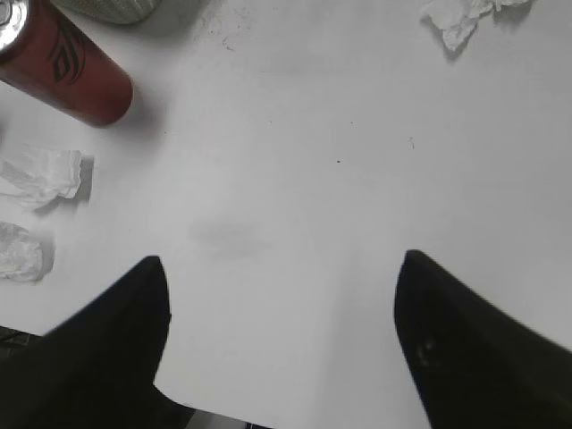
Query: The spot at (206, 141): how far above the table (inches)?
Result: Its height is 0.0 in.
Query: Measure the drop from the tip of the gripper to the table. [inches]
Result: The tips are 9.4 in up.
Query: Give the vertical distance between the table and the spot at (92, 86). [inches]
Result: Its height is 2.5 in.
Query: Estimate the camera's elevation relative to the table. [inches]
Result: The camera is at 14.3 in.
